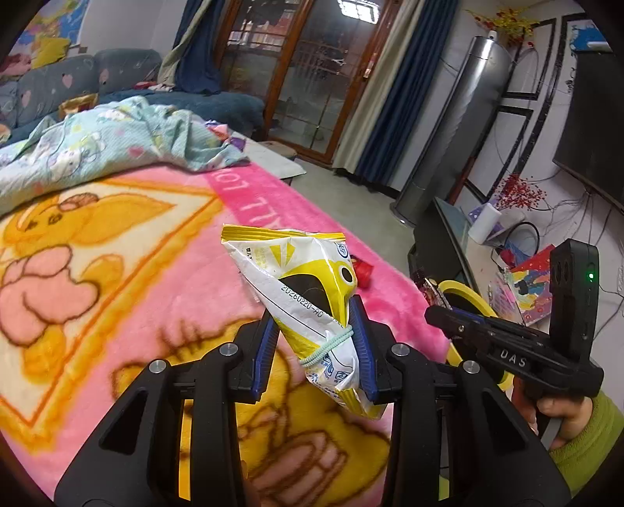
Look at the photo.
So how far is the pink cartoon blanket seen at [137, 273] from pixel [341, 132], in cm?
229.1
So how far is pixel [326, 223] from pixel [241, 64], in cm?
263.6
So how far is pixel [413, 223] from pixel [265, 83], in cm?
203.9
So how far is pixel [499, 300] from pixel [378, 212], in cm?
135.3
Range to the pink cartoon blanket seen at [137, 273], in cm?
20.3
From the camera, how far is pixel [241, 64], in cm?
197.0
